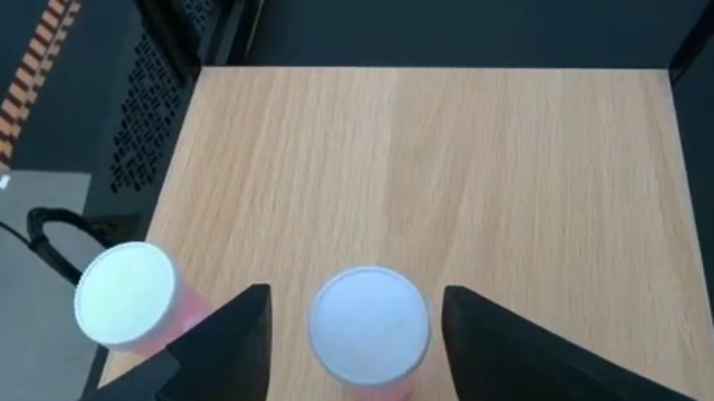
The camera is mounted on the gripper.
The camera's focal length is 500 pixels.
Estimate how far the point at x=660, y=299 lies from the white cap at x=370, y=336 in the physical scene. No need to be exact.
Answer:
113 millimeters
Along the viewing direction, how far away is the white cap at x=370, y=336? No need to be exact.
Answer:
102 millimeters
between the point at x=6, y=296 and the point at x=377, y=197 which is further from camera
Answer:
the point at x=6, y=296
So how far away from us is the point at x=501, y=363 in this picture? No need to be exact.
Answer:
79 millimeters
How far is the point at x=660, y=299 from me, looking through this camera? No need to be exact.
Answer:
166 millimeters
